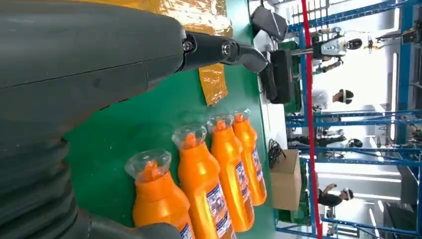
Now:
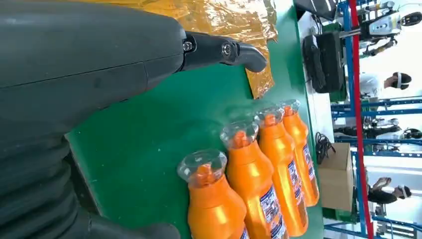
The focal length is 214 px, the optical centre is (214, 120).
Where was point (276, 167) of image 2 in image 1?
[225, 167]
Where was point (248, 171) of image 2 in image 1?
[196, 169]
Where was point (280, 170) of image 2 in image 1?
[229, 170]
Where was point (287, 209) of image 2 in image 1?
[234, 206]
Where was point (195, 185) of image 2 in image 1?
[141, 181]
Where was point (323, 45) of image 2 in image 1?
[276, 61]
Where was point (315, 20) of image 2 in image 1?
[271, 38]
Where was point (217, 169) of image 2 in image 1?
[161, 166]
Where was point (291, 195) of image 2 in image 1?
[238, 193]
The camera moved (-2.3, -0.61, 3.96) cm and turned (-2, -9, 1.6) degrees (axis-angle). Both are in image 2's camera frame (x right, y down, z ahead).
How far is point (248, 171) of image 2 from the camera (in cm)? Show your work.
Match in image 1: (196, 169)
Lens distortion: small
With the camera's turn undone = (196, 169) rotated by (2, 9, -1.6) degrees = (231, 161)
Shift in x = 231 - 248 = -17 px
Pixels from centre = 231 - 214 = 17 px
Depth = (focal length * move right - pixels from centre * move ahead) / shift = (214 * (-2.3) - 17 * 3.96) / (-17) = (-492.2 - 67.32) / (-17) = -559.52 / (-17) = 32.9 cm
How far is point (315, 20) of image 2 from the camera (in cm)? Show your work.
Match in image 1: (271, 38)
Lens distortion: small
With the camera's turn undone = (271, 38) rotated by (2, 9, -1.6) degrees = (307, 22)
Shift in x = 307 - 315 = -8 px, too small to triangulate
Estimated depth: about 98.8 cm
